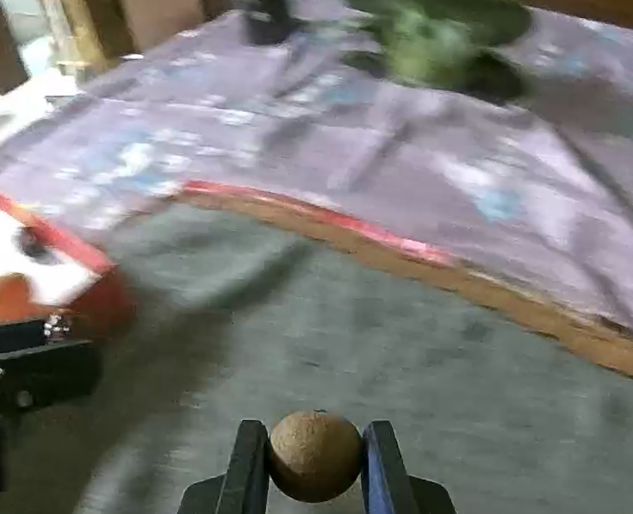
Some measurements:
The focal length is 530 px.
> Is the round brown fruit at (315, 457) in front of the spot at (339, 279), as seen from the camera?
Yes.
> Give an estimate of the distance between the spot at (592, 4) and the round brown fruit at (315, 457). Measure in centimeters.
Approximately 125.5 cm.
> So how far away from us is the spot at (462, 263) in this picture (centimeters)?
Approximately 24.3 cm.
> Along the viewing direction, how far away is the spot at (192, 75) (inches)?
Approximately 20.5 in.
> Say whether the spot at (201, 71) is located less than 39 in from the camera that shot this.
Yes.
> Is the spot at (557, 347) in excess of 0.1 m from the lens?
Yes.
